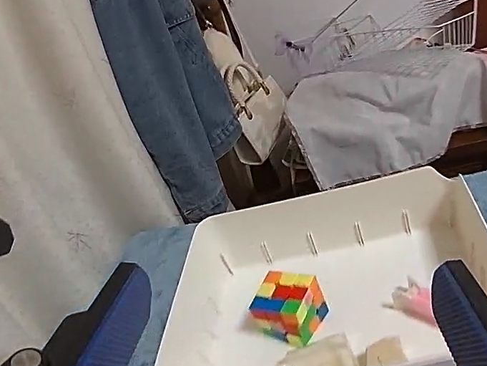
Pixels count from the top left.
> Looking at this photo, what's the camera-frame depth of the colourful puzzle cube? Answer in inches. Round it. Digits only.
16
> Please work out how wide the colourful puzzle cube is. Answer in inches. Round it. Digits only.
3
